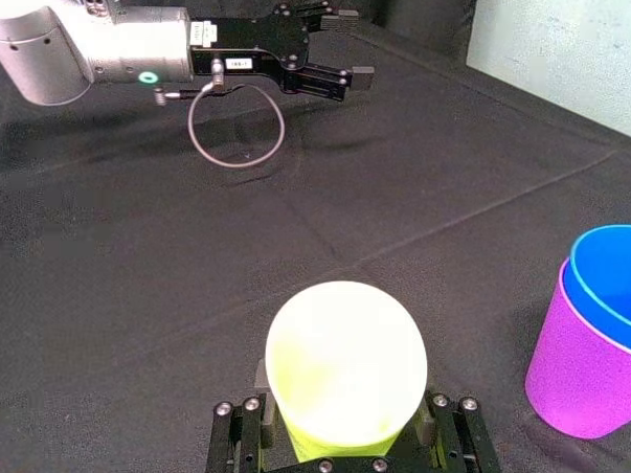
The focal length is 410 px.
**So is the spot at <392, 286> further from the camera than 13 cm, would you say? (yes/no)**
Yes

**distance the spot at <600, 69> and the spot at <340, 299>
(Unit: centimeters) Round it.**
Approx. 75 cm

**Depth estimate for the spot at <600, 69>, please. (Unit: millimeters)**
Approx. 679 mm

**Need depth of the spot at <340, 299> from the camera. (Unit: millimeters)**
Approx. 168 mm

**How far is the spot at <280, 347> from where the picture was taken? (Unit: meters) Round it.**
Approx. 0.16 m

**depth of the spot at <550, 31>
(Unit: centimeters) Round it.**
Approx. 74 cm

